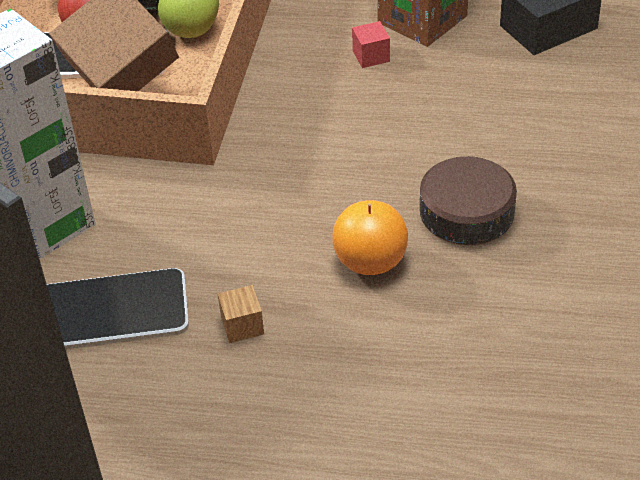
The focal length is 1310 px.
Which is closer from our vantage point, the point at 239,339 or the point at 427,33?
the point at 239,339

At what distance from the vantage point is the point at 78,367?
3.537 feet

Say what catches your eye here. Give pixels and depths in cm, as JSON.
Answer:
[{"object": "phone", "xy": [120, 307], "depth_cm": 111.1}, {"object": "cube", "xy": [371, 44], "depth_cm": 131.2}]

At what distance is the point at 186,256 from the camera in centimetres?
116.0

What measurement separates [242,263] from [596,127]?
0.371 meters

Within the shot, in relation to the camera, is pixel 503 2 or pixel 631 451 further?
pixel 503 2

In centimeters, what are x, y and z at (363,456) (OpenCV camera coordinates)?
(3.3, 16.6, 100.7)

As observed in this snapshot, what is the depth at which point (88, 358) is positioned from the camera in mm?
1084

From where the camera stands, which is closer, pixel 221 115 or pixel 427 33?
pixel 221 115

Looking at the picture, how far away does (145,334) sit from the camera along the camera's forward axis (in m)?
1.091

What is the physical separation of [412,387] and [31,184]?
1.189 feet

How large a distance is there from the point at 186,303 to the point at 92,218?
0.137 meters

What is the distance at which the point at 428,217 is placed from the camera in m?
1.153

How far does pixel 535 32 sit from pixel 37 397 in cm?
77.7

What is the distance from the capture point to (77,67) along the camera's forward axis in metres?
1.232

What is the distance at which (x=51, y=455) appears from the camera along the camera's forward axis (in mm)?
737

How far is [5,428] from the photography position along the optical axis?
0.772 meters

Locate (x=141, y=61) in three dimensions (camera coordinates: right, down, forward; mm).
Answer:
(-167, -167, 1224)
